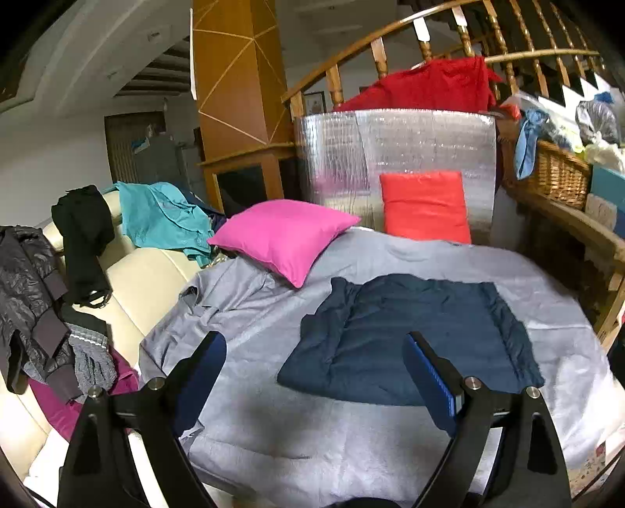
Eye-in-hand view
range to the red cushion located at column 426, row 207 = 96.3 centimeters.
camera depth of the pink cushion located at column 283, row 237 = 72.0 centimeters.
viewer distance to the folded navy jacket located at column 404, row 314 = 45.6 centimeters.
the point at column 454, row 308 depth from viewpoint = 45.1 centimeters.
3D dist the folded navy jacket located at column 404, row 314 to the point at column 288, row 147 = 99.7 centimeters.
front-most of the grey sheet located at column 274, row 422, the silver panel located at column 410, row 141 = The grey sheet.
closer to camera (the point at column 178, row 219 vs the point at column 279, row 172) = The point at column 178, row 219.
